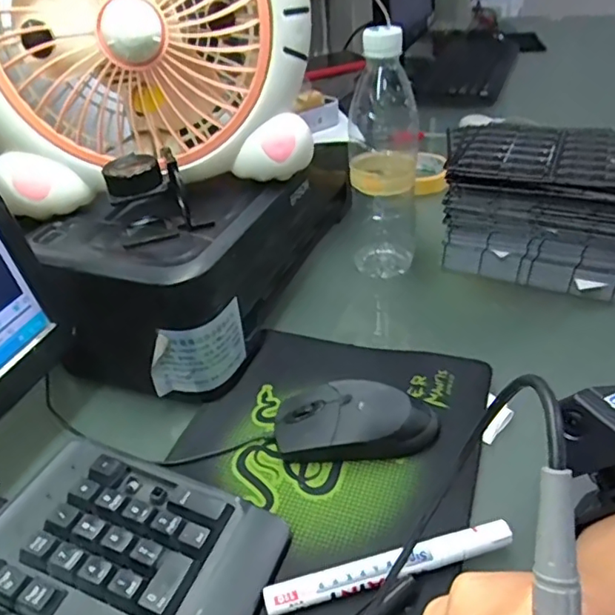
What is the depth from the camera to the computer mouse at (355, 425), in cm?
39.5
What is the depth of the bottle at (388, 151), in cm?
53.4
